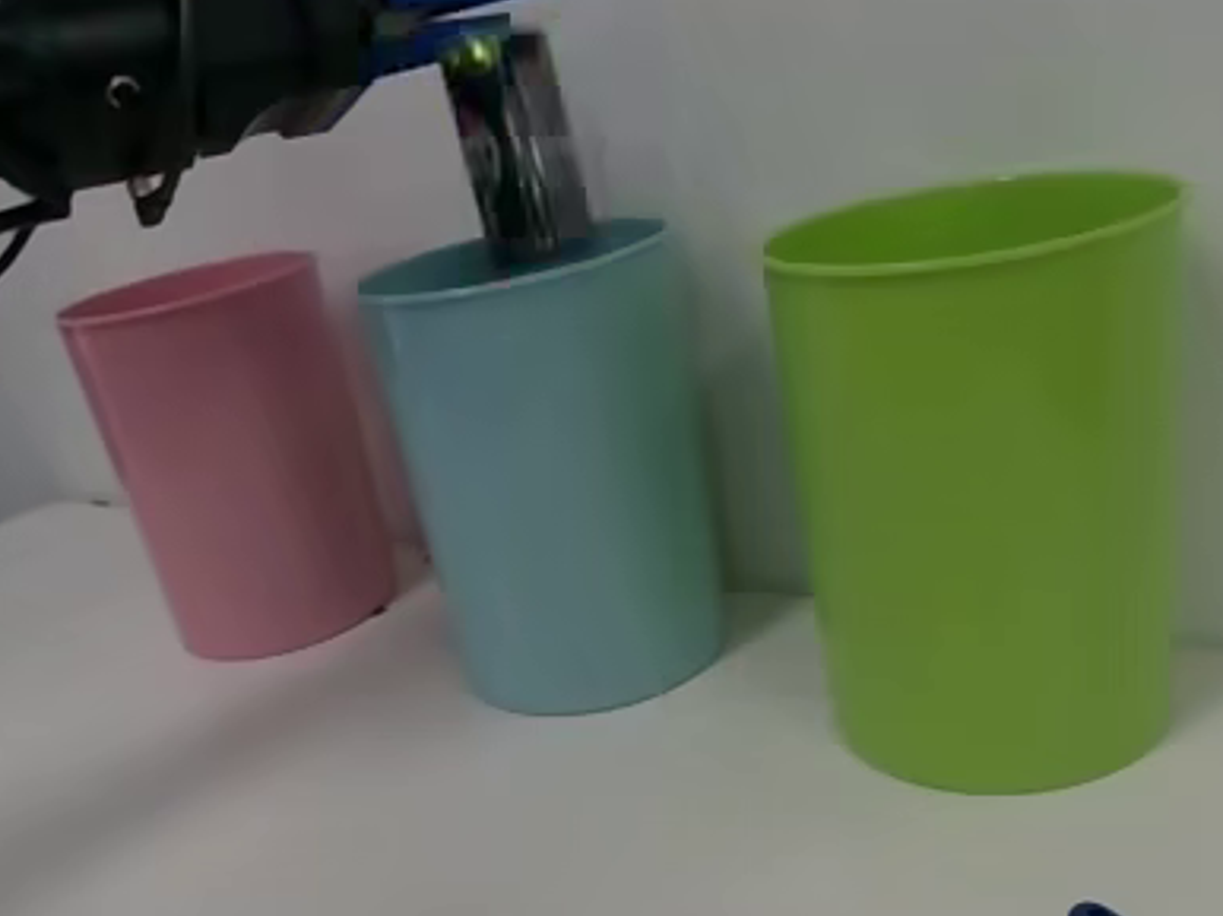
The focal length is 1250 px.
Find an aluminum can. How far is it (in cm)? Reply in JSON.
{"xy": [511, 147], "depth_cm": 54.0}
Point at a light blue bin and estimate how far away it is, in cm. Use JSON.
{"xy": [559, 483], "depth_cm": 54.1}
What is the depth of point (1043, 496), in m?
0.414
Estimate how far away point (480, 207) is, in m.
0.566
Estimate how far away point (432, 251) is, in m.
0.671
